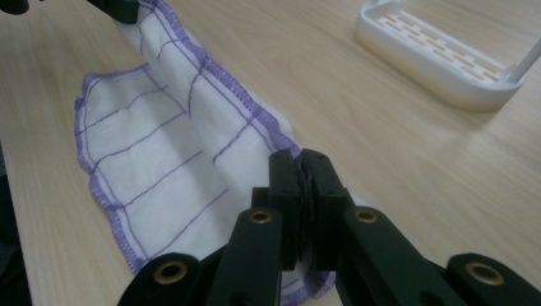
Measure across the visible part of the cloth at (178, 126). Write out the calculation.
Actual size ≈ 12.7 cm
Edge pixels: (101, 206), (230, 74)
Apparent size = √((230 − 101)² + (206 − 74)²) = 185 px
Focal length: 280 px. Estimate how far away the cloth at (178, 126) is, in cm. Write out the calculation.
Distance = focal length × actual size ÷ apparent size = 280 × 12.7 ÷ 185 = 19.2 cm
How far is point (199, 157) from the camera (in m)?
0.207
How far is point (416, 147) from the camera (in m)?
0.215
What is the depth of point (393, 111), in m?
0.238
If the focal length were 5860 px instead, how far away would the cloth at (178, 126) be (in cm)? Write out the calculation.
Distance = focal length × actual size ÷ apparent size = 5860 × 12.7 ÷ 185 = 402.3 cm
